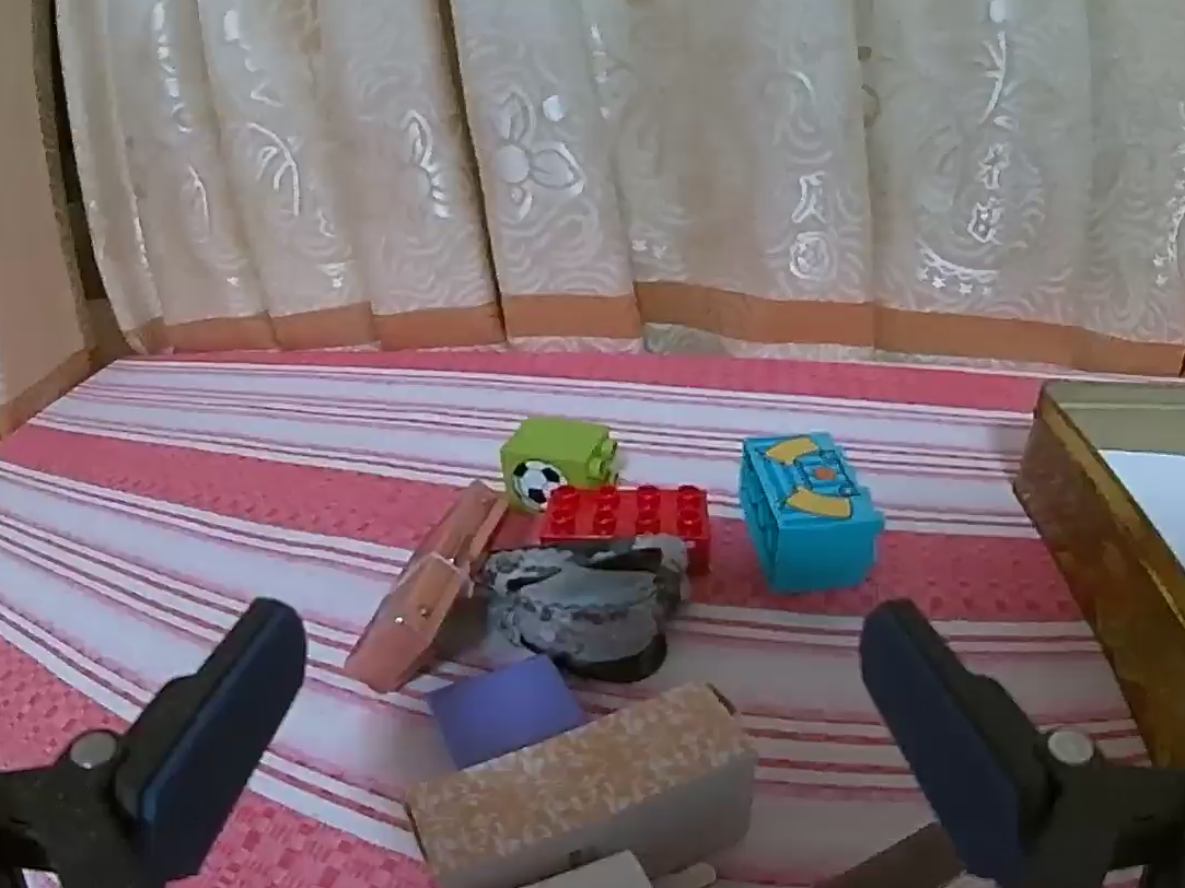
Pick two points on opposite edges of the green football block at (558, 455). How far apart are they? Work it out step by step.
True span ≈ 5.0 cm
Opposite edges: (503, 477), (612, 435)
Span in the image = sqrt((612 - 503)^2 + (477 - 435)^2) = 117 px
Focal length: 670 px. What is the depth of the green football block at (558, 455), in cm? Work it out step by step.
Distance = focal length * true span / span in the image = 670 * 5.0 / 117 = 28.6 cm
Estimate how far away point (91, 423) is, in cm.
40.5
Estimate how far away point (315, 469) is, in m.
0.332
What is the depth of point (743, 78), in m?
0.339
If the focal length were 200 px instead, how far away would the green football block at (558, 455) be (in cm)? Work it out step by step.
Distance = focal length * true span / span in the image = 200 * 5.0 / 117 = 8.5 cm
